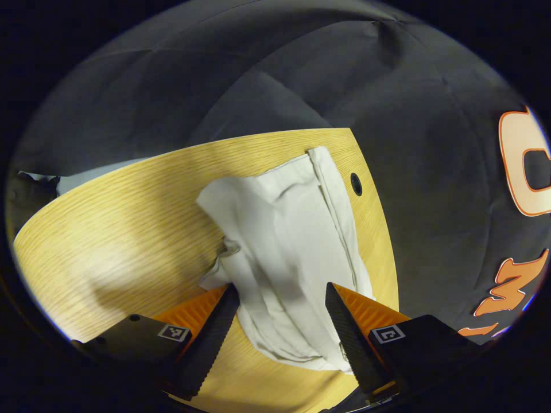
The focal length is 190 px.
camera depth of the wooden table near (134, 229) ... 11 cm
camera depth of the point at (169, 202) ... 13 cm
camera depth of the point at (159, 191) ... 13 cm
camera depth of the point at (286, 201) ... 20 cm
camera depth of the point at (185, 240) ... 13 cm
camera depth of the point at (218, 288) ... 12 cm
